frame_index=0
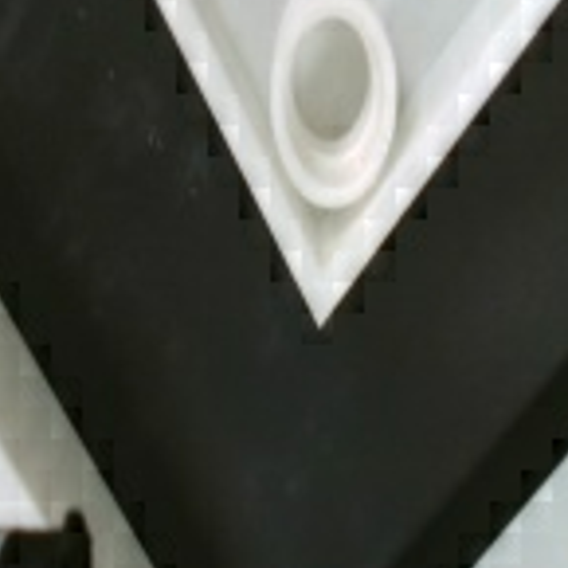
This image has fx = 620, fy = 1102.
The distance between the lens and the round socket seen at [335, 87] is 18 cm.
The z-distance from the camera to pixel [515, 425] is 20 cm.
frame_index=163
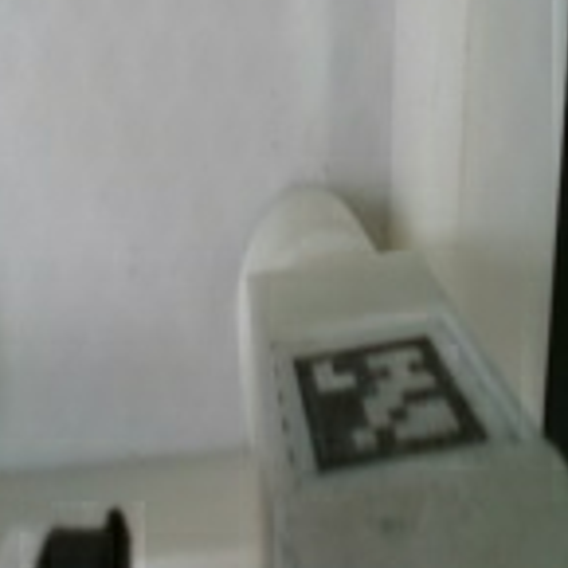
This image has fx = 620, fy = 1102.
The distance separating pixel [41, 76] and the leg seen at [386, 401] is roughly 9 cm.
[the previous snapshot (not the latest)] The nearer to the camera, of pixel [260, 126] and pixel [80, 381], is pixel [260, 126].
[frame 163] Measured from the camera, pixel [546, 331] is 12 cm away.
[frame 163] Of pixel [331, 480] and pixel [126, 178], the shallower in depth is pixel [331, 480].
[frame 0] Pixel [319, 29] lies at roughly 18 cm from the camera.
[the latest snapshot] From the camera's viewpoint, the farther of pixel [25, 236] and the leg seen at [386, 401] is pixel [25, 236].
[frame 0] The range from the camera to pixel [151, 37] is 18 cm.
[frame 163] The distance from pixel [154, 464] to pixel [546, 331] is 9 cm.
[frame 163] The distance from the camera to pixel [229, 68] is 13 cm.
